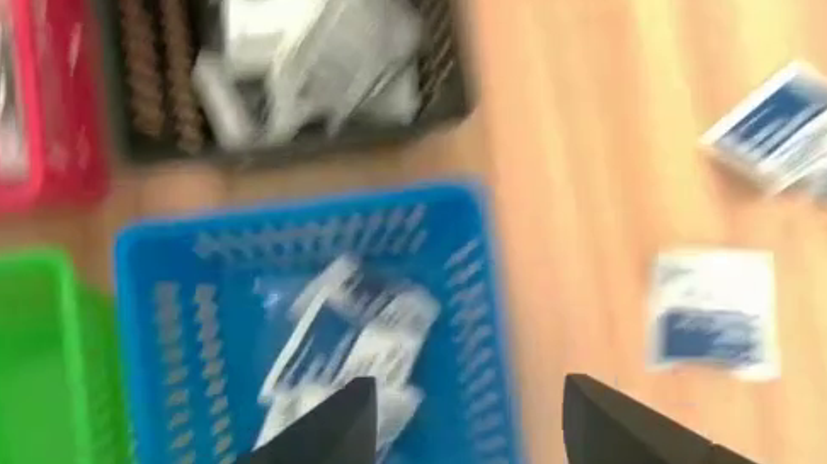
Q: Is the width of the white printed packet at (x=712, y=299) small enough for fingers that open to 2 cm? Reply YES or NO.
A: NO
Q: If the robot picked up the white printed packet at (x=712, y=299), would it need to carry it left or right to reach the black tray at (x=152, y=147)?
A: left
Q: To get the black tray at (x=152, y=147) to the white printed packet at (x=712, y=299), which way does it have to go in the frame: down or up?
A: down
